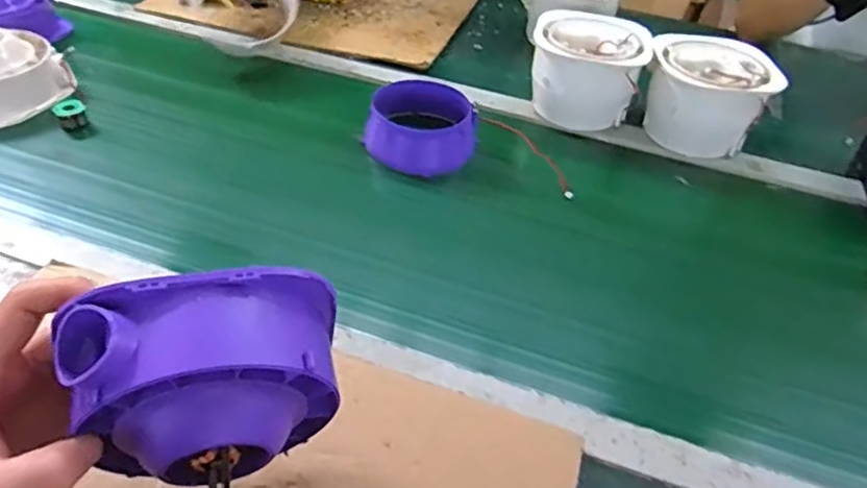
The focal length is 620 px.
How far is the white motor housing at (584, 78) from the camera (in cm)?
77.5
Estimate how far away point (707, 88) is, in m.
0.709
